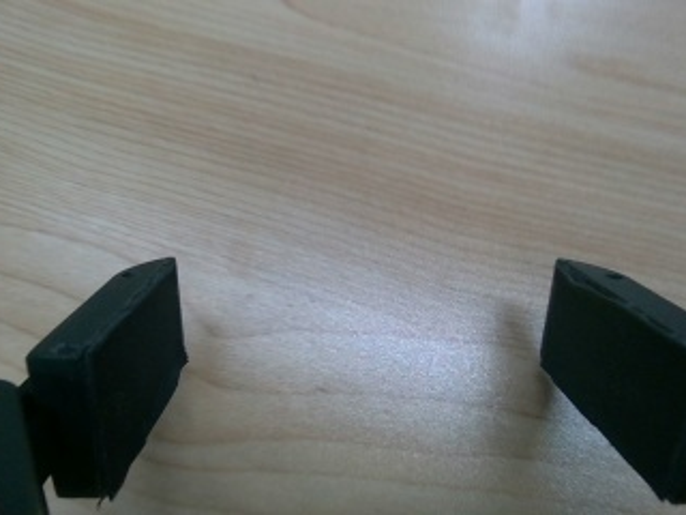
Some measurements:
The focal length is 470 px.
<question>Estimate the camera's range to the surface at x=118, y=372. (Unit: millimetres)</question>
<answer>The camera is separated from the surface at x=118, y=372 by 66 millimetres.</answer>
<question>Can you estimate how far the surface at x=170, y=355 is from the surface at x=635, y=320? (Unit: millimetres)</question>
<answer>Going straight from the surface at x=635, y=320 to the surface at x=170, y=355 covers 76 millimetres.</answer>
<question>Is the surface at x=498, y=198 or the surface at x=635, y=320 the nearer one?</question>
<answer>In the comparison between the surface at x=498, y=198 and the surface at x=635, y=320, the closer to the camera is the surface at x=635, y=320.</answer>
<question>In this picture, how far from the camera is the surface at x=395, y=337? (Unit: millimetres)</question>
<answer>The surface at x=395, y=337 appears at a camera distance of 110 millimetres.</answer>
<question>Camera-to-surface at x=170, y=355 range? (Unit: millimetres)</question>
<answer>By my estimate, the surface at x=170, y=355 is 84 millimetres from the camera.</answer>
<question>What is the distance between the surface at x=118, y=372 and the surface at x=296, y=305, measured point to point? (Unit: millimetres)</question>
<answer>The estimated distance from the surface at x=296, y=305 to the surface at x=118, y=372 is 51 millimetres.</answer>
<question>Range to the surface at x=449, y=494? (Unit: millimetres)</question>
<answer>Relative to the camera, the surface at x=449, y=494 sits at a depth of 98 millimetres.</answer>
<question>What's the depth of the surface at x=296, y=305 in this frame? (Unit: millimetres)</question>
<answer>Seen from the camera, the surface at x=296, y=305 lies at a depth of 112 millimetres.</answer>
